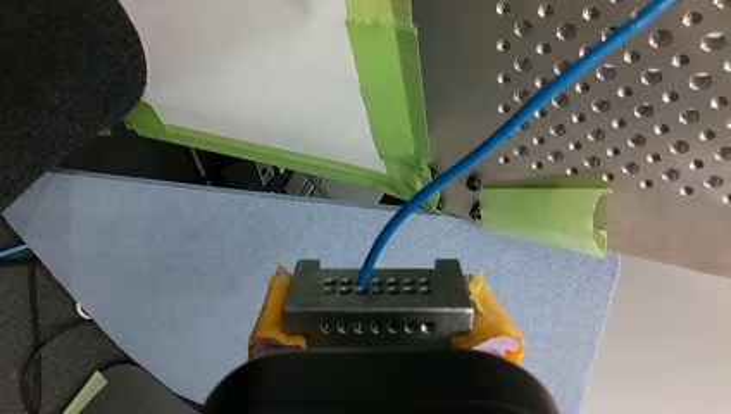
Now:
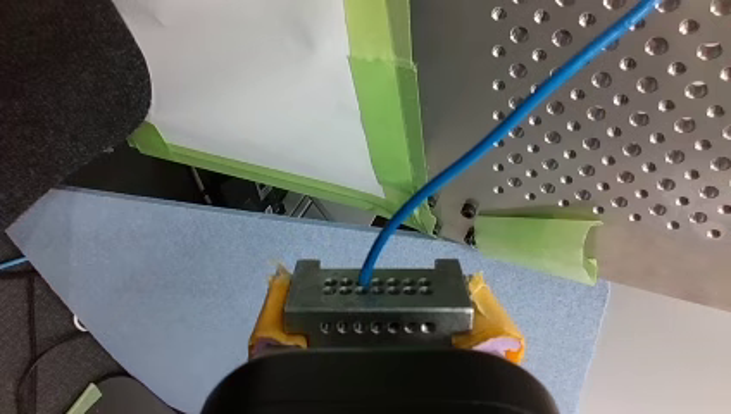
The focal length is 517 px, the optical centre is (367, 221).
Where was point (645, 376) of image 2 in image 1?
[656, 353]
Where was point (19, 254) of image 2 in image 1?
[20, 241]
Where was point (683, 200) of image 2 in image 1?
[697, 164]
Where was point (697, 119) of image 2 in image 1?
[712, 75]
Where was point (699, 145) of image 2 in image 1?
[715, 103]
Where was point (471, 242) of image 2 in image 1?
[476, 216]
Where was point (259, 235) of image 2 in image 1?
[259, 215]
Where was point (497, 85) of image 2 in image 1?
[501, 45]
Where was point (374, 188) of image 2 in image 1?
[376, 164]
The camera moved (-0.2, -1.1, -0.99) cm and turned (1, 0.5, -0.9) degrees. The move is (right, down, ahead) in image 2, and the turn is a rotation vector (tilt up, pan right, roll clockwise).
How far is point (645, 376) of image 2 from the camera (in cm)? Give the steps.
In image 1: (656, 353)
Lens distortion: small
With the camera's turn undone = (656, 353) rotated by (-1, -0.5, 0.9) degrees = (649, 366)
Parallax in y = 366 - 376 = -10 px
Pixels from centre = 366 - 221 = 145 px
Depth = (focal length * move down - pixels from centre * move ahead) / parallax = (517 * (-1.1) - 145 * (-0.99)) / (-10) = (-568.7 - (-143.55)) / (-10) = -425.15 / (-10) = 42.5 cm
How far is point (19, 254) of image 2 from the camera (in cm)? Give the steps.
In image 1: (20, 241)
Lens distortion: small
With the camera's turn undone = (20, 241) rotated by (-1, -0.5, 0.9) degrees = (13, 245)
Parallax in y = 245 - 254 = -9 px, too small to triangulate
Depth by eye: about 64.8 cm
